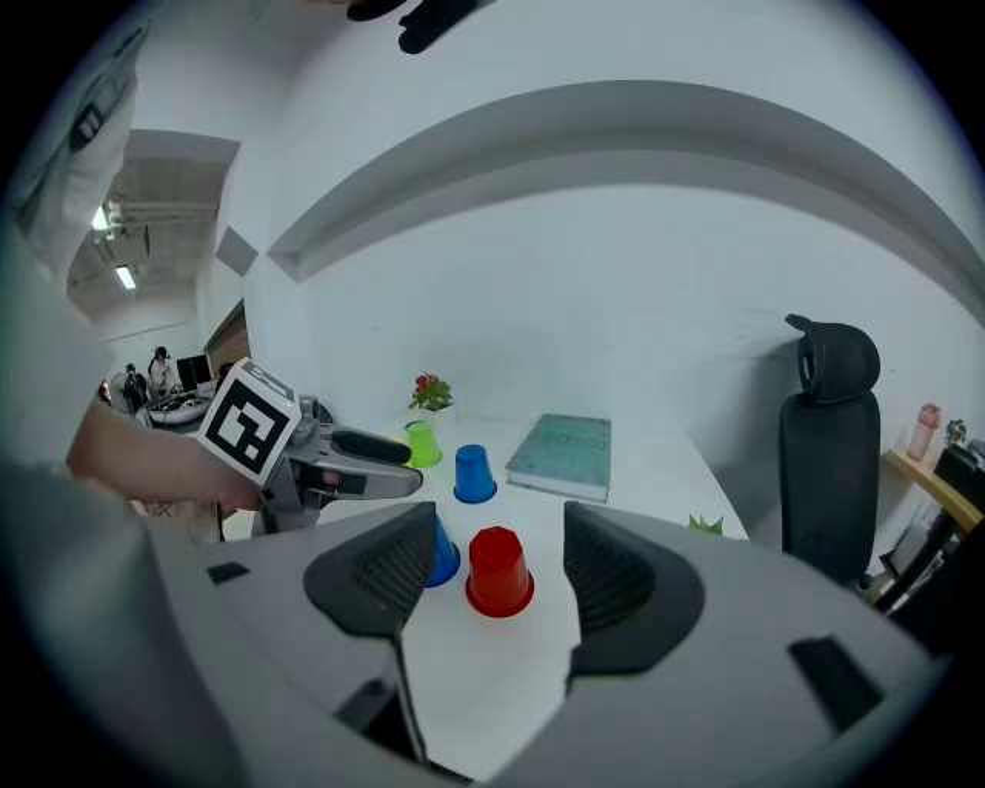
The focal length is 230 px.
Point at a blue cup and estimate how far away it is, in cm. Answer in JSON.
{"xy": [473, 477], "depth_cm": 34.2}
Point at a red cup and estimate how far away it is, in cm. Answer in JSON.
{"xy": [500, 584], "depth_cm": 17.5}
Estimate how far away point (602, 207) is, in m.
0.404
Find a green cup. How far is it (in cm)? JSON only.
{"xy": [425, 453], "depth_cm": 44.7}
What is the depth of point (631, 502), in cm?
31.2
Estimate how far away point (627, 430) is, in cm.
52.4
